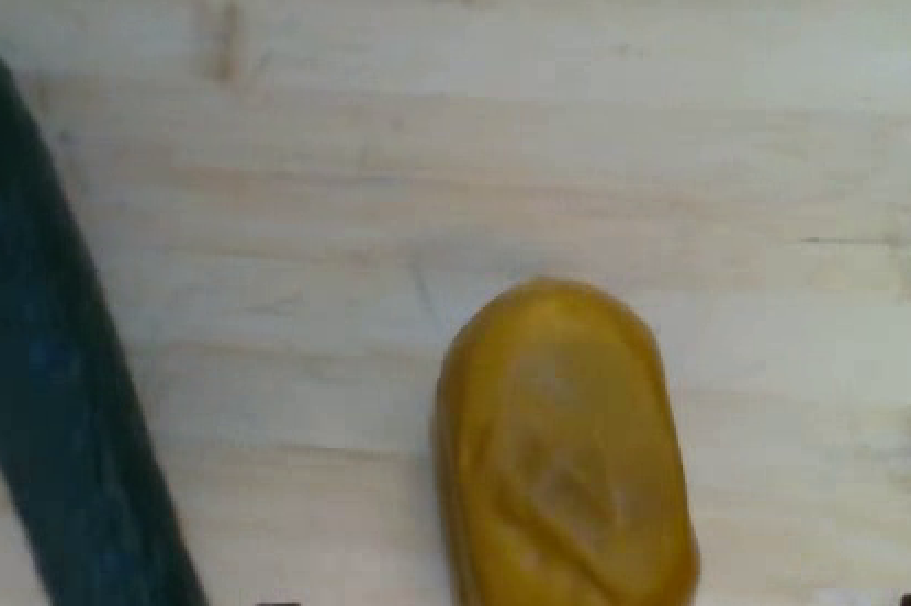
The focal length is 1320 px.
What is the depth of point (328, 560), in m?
0.337
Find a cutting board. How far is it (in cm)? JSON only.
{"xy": [304, 174], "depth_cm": 36.0}
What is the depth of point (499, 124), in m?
0.354
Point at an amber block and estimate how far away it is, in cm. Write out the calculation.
Position in the image: (565, 486)
Edge pixels: (443, 514), (682, 471)
Apparent span = √((682 − 443)² + (514 − 471)²) = 243 px
True span ≈ 5.2 cm
Depth = focal length × true span / apparent span = 1320 × 5.2 / 243 = 28.2 cm
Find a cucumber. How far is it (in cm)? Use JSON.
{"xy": [27, 356], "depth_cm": 32.2}
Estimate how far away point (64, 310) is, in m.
0.326
